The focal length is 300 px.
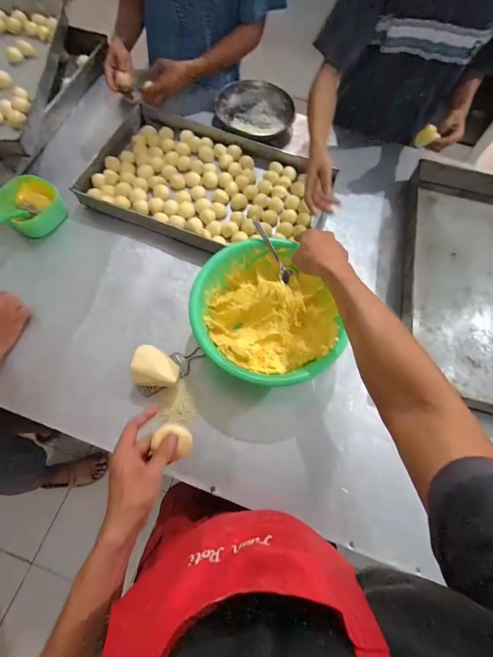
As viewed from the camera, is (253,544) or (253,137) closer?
(253,544)

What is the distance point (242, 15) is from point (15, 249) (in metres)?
0.93

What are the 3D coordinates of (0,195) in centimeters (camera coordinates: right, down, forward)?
(-59.4, -32.2, 72.7)

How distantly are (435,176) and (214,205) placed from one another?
2.099 feet

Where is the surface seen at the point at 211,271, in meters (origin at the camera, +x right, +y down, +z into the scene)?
(-0.072, -0.117, 0.612)

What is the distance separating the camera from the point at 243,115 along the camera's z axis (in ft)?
3.07

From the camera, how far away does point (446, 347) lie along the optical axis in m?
0.70

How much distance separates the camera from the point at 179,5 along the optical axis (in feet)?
2.93

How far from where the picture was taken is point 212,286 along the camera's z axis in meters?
0.64

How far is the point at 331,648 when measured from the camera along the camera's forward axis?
0.644 ft

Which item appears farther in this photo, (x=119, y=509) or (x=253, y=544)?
(x=119, y=509)

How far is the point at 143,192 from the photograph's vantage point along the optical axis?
0.80 m

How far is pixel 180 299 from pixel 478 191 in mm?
860

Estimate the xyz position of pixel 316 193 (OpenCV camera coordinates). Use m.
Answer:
(0.161, -0.311, 0.694)

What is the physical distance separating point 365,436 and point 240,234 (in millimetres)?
552

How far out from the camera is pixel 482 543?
231 millimetres

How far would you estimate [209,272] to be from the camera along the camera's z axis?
0.61 metres

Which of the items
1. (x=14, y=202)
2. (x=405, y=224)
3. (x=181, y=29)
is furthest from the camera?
(x=181, y=29)

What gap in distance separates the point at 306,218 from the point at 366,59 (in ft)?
1.39

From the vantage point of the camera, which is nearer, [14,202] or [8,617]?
[14,202]

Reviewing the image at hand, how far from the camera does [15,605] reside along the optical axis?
119.5 cm

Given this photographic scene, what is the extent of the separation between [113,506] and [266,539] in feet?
0.64

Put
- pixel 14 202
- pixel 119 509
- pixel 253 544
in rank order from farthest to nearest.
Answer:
pixel 14 202, pixel 119 509, pixel 253 544
